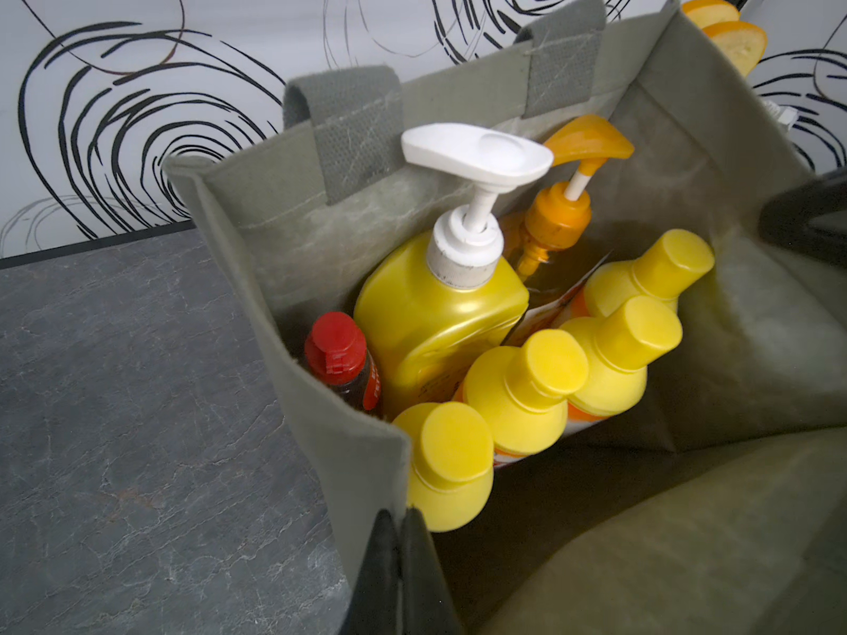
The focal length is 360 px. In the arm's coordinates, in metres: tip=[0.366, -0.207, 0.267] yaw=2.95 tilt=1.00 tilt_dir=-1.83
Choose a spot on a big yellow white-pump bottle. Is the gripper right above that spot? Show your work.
Big yellow white-pump bottle: pixel (436, 323)
Where the gripper would land: (364, 537)
Offset right in the picture ~ 0.026 m
Offset up in the picture ~ 0.087 m
Picture right, in the arm's axes = (cos(yaw), sin(yaw)) = (cos(2.95), sin(2.95)) = (-0.982, 0.190)
Picture up, in the arm's axes = (-sin(yaw), cos(yaw)) = (-0.190, -0.982)
Move = offset right * picture right + offset up * picture up = 0.026 * (-0.982, 0.190) + 0.087 * (-0.190, -0.982) = (-0.042, -0.080) m
Goal = tip + move = (0.366, -0.207) + (-0.042, -0.080) = (0.324, -0.287) m
Length of the move = sqrt((-0.042)**2 + (-0.080)**2) = 0.090 m
Lined up (within 0.02 m)? 0.090 >= 0.02, so no
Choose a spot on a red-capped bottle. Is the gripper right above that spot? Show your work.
Red-capped bottle: pixel (335, 348)
Where the gripper would land: (364, 537)
Offset right in the picture ~ -0.024 m
Offset up in the picture ~ 0.067 m
Picture right, in the arm's axes = (cos(yaw), sin(yaw)) = (cos(2.95), sin(2.95)) = (-0.982, 0.190)
Picture up, in the arm's axes = (-sin(yaw), cos(yaw)) = (-0.190, -0.982)
Move = offset right * picture right + offset up * picture up = -0.024 * (-0.982, 0.190) + 0.067 * (-0.190, -0.982) = (0.011, -0.070) m
Goal = tip + move = (0.366, -0.207) + (0.011, -0.070) = (0.377, -0.277) m
Length of the move = sqrt(0.011**2 + (-0.070)**2) = 0.071 m
Lined up (within 0.02 m)? 0.071 >= 0.02, so no
